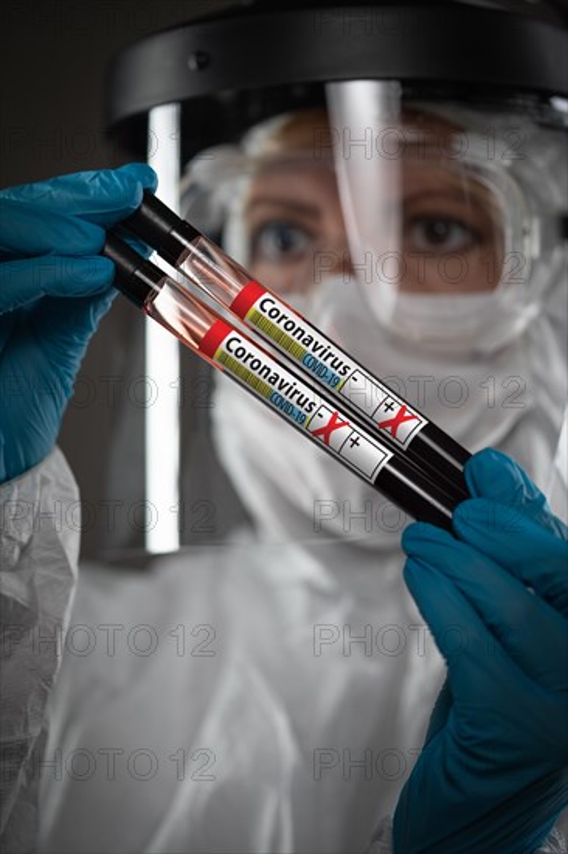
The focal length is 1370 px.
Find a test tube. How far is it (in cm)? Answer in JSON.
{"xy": [277, 387], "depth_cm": 43.5}
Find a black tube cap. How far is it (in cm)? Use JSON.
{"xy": [160, 229], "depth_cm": 45.1}
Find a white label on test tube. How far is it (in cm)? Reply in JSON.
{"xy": [294, 399], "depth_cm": 43.4}
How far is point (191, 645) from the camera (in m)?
0.675
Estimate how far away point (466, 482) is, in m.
0.440
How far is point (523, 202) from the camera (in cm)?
62.6
